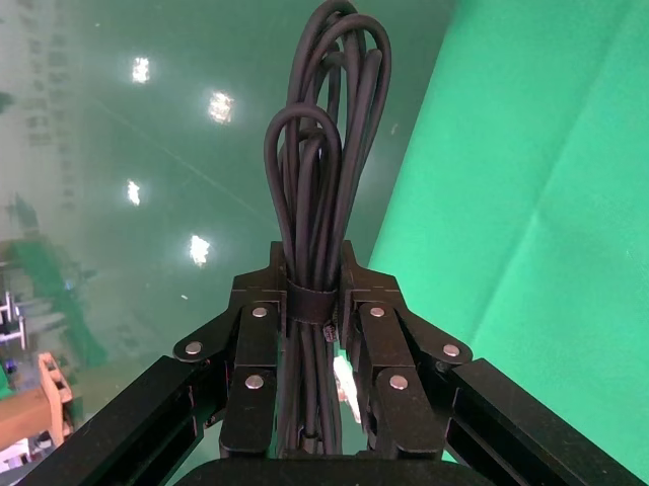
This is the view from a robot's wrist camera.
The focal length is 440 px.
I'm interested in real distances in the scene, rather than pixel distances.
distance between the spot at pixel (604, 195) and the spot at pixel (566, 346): 11.3 cm
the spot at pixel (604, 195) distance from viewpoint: 30.0 cm
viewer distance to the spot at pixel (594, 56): 28.7 cm
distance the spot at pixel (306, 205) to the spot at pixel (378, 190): 27.9 cm
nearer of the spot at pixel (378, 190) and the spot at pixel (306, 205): The spot at pixel (306, 205)
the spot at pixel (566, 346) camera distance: 33.6 cm
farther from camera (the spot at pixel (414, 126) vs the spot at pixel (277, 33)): The spot at pixel (277, 33)
